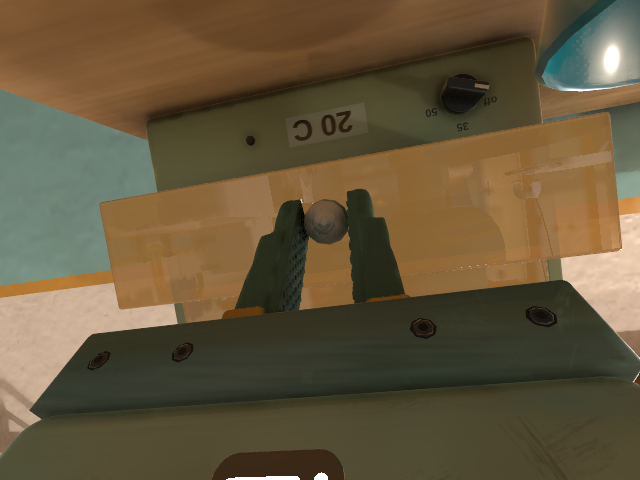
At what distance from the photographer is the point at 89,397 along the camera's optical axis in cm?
6.0

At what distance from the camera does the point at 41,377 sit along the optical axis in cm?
64.3

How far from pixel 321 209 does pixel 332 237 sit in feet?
0.044

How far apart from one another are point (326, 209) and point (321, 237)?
1.3cm

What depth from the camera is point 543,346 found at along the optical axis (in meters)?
0.050

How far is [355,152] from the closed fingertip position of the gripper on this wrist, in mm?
92

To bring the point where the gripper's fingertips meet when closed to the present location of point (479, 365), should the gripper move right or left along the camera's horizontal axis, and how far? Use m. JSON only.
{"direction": "right", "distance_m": 0.023}

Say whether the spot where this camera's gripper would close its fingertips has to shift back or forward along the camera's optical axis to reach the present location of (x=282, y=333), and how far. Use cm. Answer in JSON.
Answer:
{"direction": "back", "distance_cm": 8.8}

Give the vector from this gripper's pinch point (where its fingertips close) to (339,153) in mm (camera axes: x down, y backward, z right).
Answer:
(-51, -75, 11)

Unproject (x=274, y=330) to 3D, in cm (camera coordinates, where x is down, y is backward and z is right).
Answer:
(1.9, -6.5, -1.0)

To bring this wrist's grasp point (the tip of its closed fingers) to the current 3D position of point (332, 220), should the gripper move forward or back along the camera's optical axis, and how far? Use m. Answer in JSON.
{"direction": "back", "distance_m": 0.018}

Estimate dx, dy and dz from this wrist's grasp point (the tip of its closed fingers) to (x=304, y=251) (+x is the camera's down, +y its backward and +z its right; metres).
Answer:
(0.019, 0.014, -0.011)

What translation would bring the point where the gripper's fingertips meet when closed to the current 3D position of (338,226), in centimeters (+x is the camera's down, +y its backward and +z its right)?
(0.8, 1.7, 0.5)

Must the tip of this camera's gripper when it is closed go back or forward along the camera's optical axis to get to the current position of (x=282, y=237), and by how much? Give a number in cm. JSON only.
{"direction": "back", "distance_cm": 3.2}

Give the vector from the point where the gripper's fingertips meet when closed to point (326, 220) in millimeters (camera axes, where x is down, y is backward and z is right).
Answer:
(5, 18, -1)

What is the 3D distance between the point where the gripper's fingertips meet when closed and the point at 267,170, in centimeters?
10.2

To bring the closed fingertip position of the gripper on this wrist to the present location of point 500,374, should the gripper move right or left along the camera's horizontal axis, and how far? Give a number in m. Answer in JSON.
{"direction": "right", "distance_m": 0.025}

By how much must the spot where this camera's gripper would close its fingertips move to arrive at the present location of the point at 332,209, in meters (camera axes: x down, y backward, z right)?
(0.000, 0.017, 0.002)

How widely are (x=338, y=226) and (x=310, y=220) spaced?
0.042 feet

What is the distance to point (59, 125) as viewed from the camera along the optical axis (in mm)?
590
